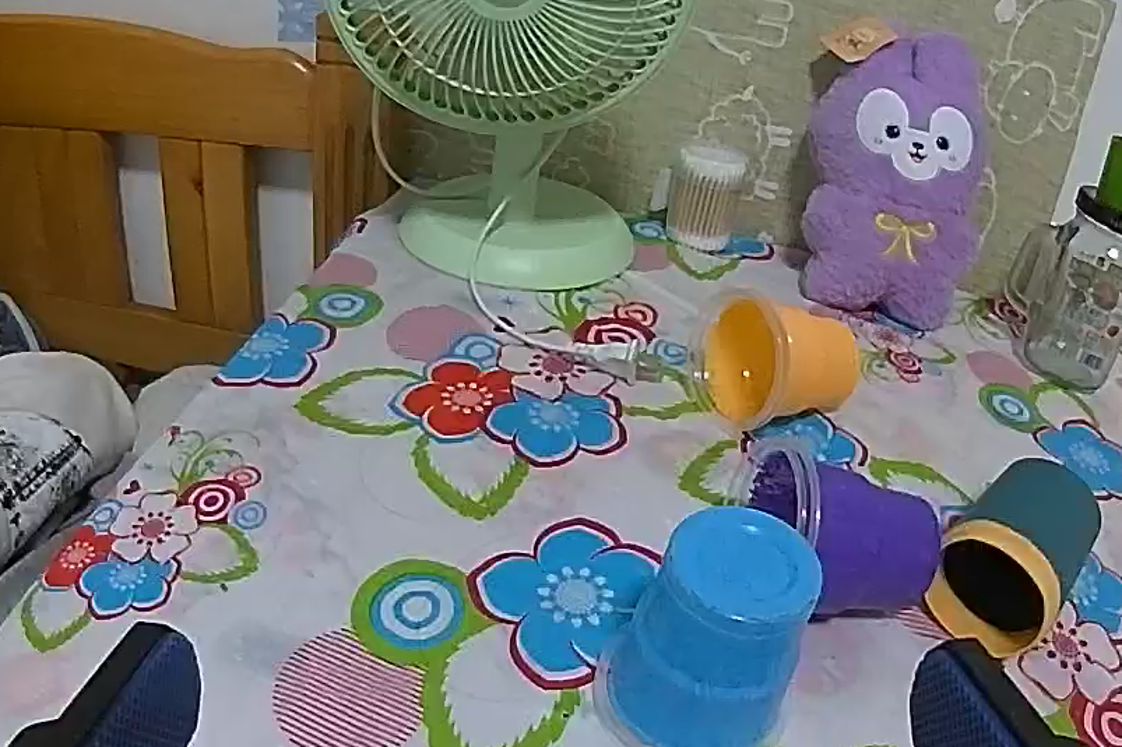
1. Trimming the image upward from its lower edge, which of the orange cup at <769, 359> or the blue cup at <699, 668> is the last to be trimmed off?
the orange cup
2. Suppose a toy car drives from the headboard at <32, 101> straight to the photo's left side. Does it have to cross the middle of the photo?
no
3. True or false: from the camera, it is false that the purple cup at <878, 542> is right of the blue cup at <699, 668>?
false
4. Sorting objects by depth in ascending order, with depth measured from the camera, which comes last, the blue cup at <699, 668> or the orange cup at <769, 359>?
the orange cup
